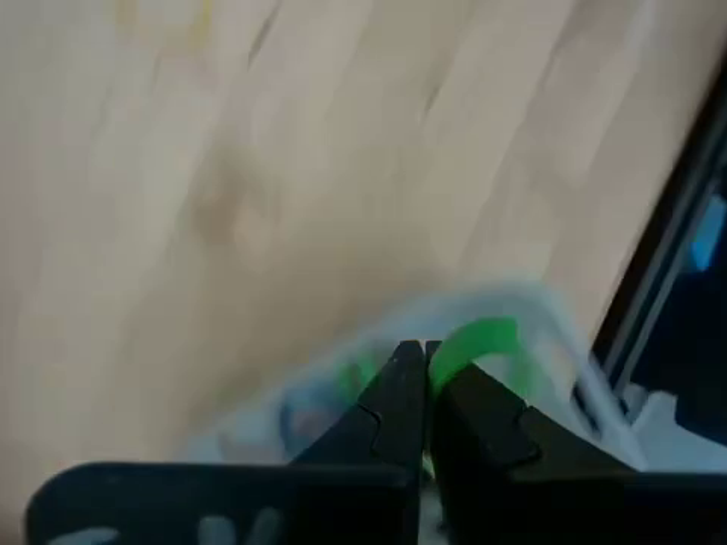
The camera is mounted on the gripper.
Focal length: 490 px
Query: camera to the spot at 259,383 distance pls
Result: 248mm
Query: I want the one farther from the camera, the spot at 517,271 or the spot at 203,40.
Result: The spot at 517,271
Query: I'd like the distance from the camera to the spot at 41,94.
Result: 220mm
Query: From this vantage point, how far off is the spot at 458,162?
Result: 256mm
Query: Work out how far the spot at 433,55 is from the camera's viewpoint.
Result: 249mm
Query: Checking: how far is the spot at 124,256 from my camera right now?
Result: 232mm
